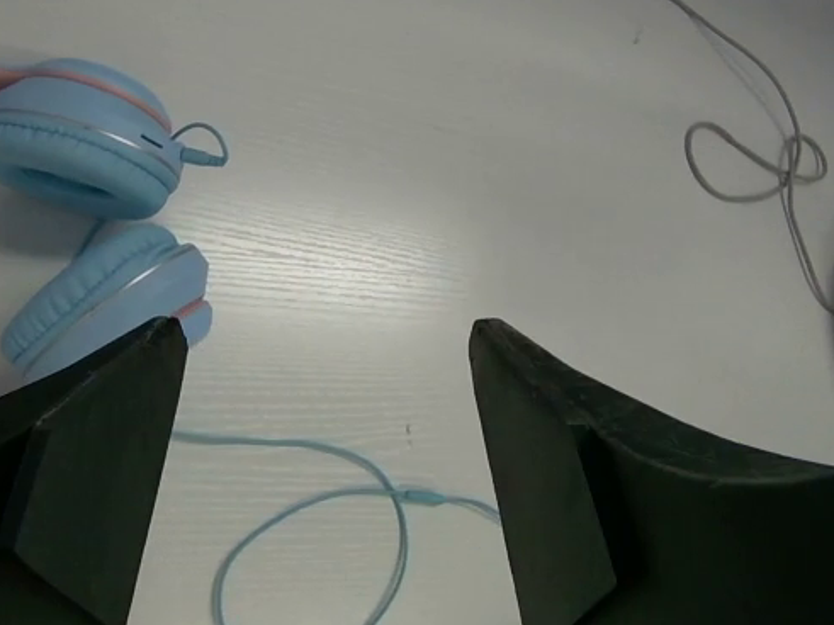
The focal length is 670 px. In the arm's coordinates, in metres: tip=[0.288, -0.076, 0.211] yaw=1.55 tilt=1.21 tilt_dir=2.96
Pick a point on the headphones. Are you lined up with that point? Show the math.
Headphones: at (70, 133)
Spot straight below the gripper: (172, 399)
Error right in the image ≈ -0.060 m
Error up in the image ≈ 0.096 m
Image right, in the arm's axes = (cos(yaw), sin(yaw)) = (cos(1.55), sin(1.55)) = (0.021, 1.000)
Image up, in the arm's axes = (-sin(yaw), cos(yaw)) = (-1.000, 0.021)
Move = error right * image right + error up * image up = -0.060 * (0.021, 1.000) + 0.096 * (-1.000, 0.021) = (-0.097, -0.058) m
Goal = tip + move = (0.288, -0.076) + (-0.097, -0.058) = (0.191, -0.134) m
Length of the move = sqrt((-0.097)^2 + (-0.058)^2) = 0.113 m
Lined up (within 0.02 m)? 0.113 >= 0.02, so no
